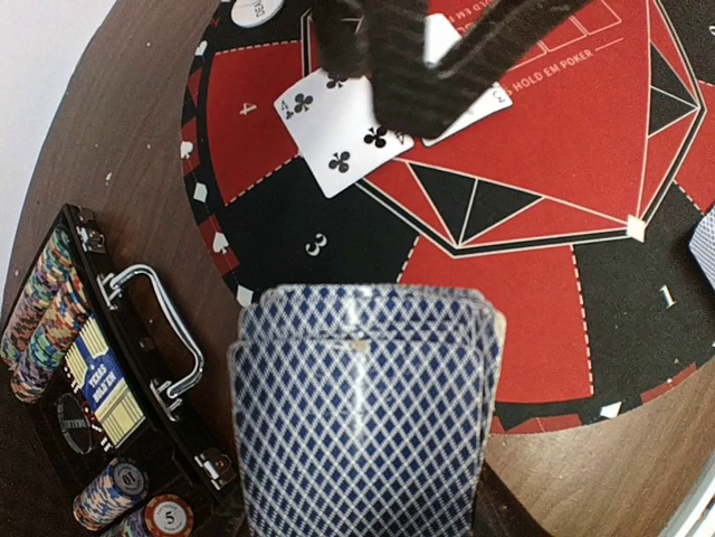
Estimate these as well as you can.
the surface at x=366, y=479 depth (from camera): 6.3 cm
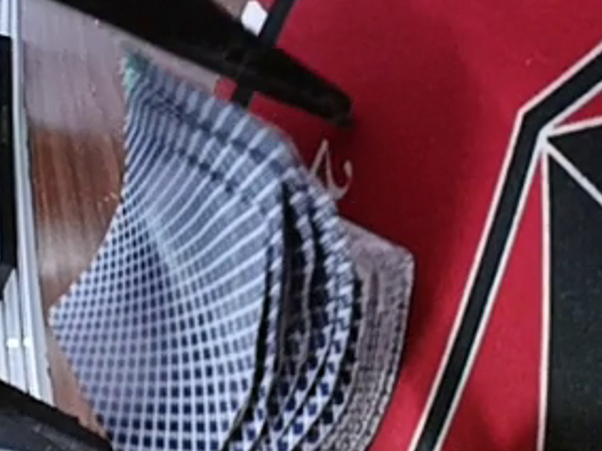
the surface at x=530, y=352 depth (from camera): 10.2 cm
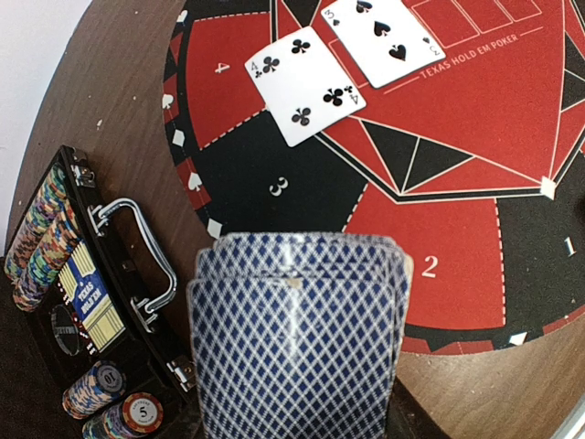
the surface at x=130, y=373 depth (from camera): 24.9 cm
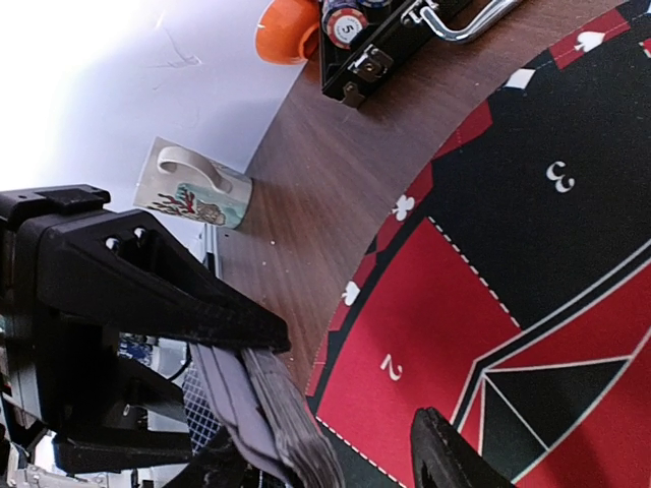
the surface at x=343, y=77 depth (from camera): 23.8 cm
